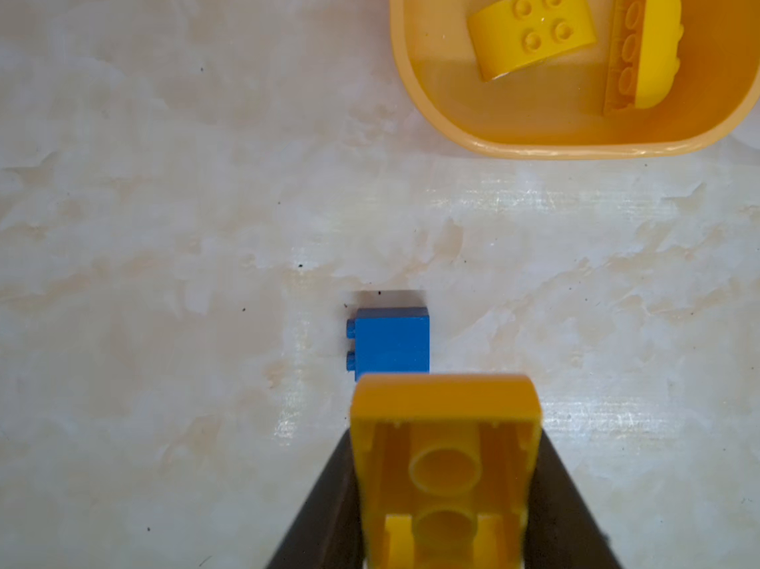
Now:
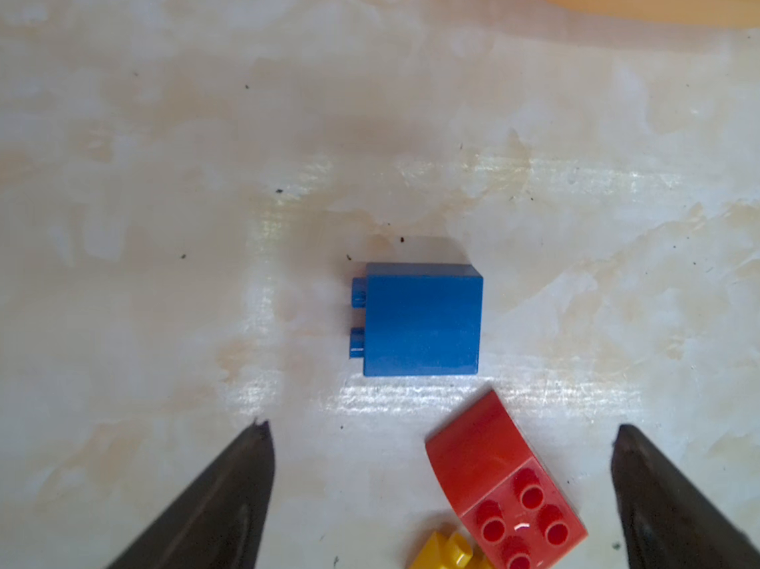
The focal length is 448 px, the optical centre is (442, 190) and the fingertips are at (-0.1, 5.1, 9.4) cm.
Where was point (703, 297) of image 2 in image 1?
[594, 323]
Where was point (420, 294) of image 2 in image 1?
[388, 329]
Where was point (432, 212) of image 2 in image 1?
[398, 274]
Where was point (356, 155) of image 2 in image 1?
[348, 240]
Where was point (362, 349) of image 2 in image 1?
[354, 366]
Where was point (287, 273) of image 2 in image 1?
[307, 317]
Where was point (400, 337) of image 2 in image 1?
[377, 357]
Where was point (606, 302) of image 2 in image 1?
[522, 329]
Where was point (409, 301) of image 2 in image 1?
[381, 333]
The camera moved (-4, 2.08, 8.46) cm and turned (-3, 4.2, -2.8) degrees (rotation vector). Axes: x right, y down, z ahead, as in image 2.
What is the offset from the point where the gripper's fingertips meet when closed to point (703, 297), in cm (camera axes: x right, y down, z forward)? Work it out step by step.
Same point in image 1: (594, 323)
Lens distortion: small
With the camera's turn undone = (594, 323) rotated by (3, -4.2, 2.8) degrees = (551, 302)
Parallax in x = 551 − 703 = -152 px
Pixels from centre = 551 − 442 = 109 px
Depth = (focal length × move right − pixels from centre × move ahead) / parallax = (448 × (-4) − 109 × 8.46) / (-152) = (-1792 − 922.14) / (-152) = -2714.14 / (-152) = 17.9 cm
Right of the camera ≈ 10.5 cm
Down from the camera ≈ 4.0 cm
Offset = (right, down, depth) − fingertips = (10.5, 4.0, 17.9) − (-0.1, 5.1, 9.4) = (10.6, -1.1, 8.5) cm
Between the fingers? no
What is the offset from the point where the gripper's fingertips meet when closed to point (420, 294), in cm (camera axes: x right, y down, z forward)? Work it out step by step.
Same point in image 1: (388, 329)
Lens distortion: small
With the camera's turn undone = (388, 329) rotated by (3, -4.2, 2.8) degrees = (349, 302)
Parallax in x = 349 − 420 = -71 px
Pixels from centre = 349 − 442 = -93 px
Depth = (focal length × move right − pixels from centre × move ahead) / parallax = (448 × (-4) − (-93) × 8.46) / (-71) = (-1792 − (-786.78)) / (-71) = -1005.22 / (-71) = 14.2 cm
Right of the camera ≈ -0.7 cm
Down from the camera ≈ 3.1 cm
Offset = (right, down, depth) − fingertips = (-0.7, 3.1, 14.2) − (-0.1, 5.1, 9.4) = (-0.6, -2.0, 4.8) cm
Between the fingers? no
